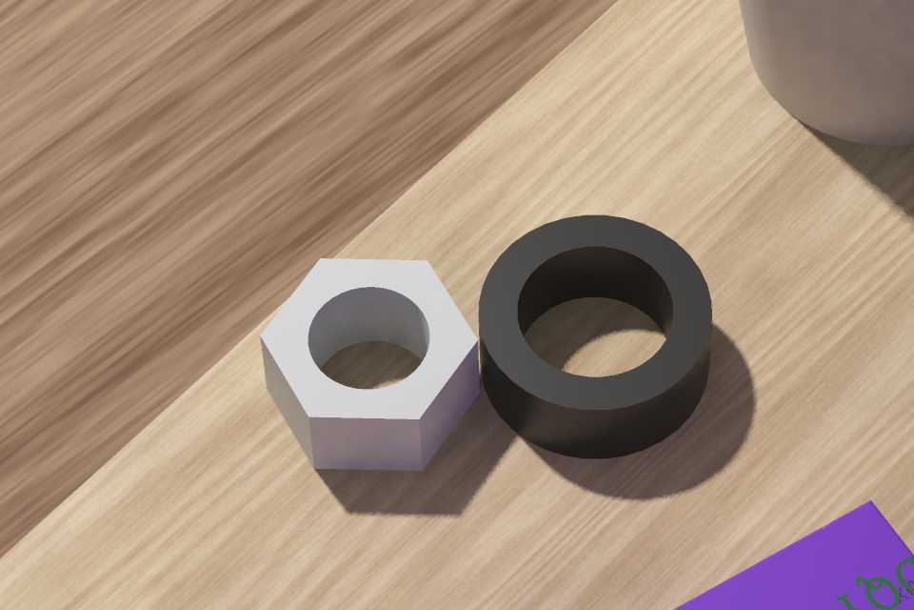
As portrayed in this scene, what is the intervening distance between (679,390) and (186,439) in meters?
0.103

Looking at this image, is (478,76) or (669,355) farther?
(478,76)

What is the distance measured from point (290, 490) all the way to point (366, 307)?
0.136 feet

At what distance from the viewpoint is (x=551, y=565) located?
2.481 ft

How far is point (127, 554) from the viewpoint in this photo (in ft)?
2.493

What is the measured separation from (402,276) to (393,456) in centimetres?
3.7

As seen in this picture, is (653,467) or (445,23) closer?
(653,467)

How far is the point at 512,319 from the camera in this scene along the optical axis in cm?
76.6

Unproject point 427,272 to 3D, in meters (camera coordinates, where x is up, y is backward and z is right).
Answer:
(0.007, -0.772, -0.006)

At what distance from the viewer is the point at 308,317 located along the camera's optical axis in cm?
76.6

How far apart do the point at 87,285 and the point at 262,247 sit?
3.8 cm

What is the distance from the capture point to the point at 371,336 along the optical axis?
78.5 cm

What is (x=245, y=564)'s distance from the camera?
2.487 ft

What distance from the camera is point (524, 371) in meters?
0.759

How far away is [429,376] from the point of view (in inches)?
29.82

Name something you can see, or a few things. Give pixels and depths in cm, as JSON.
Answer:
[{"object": "nut", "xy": [363, 315], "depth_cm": 77.8}]

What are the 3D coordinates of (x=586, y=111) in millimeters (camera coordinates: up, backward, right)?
(42, -819, 28)
